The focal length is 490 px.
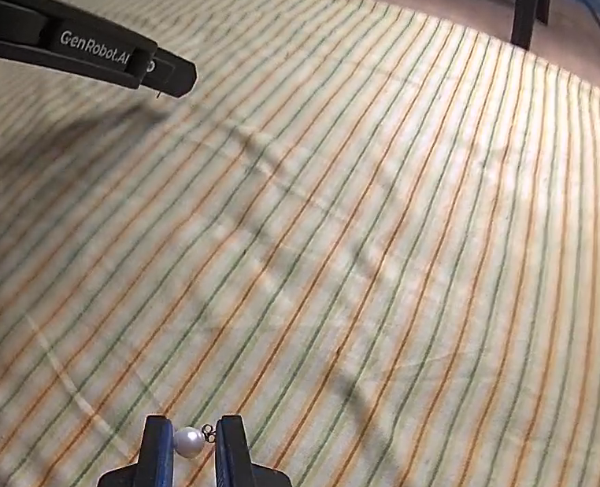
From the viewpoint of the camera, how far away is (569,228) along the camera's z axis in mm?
210

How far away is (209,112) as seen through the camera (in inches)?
9.03

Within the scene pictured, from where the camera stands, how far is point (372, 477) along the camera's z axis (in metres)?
0.135

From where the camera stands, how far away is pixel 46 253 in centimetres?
17.2

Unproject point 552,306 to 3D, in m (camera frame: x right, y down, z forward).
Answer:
(0.106, 0.022, 0.181)

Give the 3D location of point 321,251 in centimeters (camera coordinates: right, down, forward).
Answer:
(0.8, 0.3, 18.5)

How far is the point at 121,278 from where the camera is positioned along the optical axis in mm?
168

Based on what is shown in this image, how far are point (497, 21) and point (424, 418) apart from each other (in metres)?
0.359

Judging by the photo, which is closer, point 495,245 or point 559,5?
point 495,245

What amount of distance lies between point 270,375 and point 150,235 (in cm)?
7.3

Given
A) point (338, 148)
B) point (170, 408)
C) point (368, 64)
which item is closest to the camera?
point (170, 408)

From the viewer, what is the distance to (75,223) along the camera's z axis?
0.182 meters

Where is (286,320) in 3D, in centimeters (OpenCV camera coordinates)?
(-0.5, 2.6, 16.4)

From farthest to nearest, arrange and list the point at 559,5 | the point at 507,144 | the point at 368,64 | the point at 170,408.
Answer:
1. the point at 559,5
2. the point at 368,64
3. the point at 507,144
4. the point at 170,408

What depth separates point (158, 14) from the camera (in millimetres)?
298

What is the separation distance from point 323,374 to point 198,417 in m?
0.043

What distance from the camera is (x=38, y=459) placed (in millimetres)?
124

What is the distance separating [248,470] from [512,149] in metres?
0.220

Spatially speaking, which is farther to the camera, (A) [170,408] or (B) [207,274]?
(B) [207,274]

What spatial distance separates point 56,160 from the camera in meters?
0.203

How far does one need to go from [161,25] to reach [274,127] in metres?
0.132

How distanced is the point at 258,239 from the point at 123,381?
0.074m

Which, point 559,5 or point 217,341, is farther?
point 559,5
